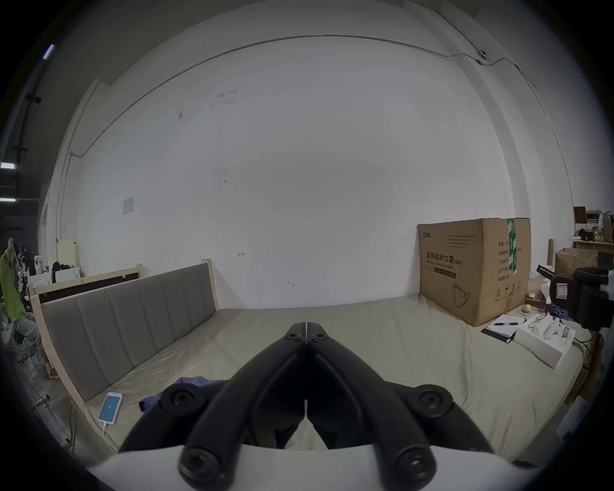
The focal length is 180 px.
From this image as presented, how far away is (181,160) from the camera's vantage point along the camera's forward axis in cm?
119.8

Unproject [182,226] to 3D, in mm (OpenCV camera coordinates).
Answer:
(-993, -155, 1222)

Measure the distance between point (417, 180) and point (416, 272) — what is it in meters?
0.675

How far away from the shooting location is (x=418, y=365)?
17.65 inches

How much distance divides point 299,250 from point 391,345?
2.583 feet

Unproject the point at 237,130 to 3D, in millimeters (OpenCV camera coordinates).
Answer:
(-548, -903, 1164)

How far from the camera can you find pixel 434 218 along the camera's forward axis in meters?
1.121

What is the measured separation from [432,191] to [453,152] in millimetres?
492

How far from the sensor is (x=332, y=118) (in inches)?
44.27

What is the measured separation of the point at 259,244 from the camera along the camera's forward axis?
1.194m

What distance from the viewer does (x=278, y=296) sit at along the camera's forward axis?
120.3 cm

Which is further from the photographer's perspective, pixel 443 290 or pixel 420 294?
pixel 420 294

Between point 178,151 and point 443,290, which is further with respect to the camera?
point 178,151

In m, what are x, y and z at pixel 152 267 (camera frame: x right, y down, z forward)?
(-1.416, 0.190, 1.254)

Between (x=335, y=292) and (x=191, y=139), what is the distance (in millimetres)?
1713

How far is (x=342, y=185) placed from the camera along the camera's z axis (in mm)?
1148

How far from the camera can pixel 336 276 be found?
1.176 metres

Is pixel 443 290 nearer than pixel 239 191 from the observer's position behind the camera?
Yes

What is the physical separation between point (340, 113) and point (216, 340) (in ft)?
5.450

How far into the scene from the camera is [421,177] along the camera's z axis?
111.1cm

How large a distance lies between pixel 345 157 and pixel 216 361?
136.5cm
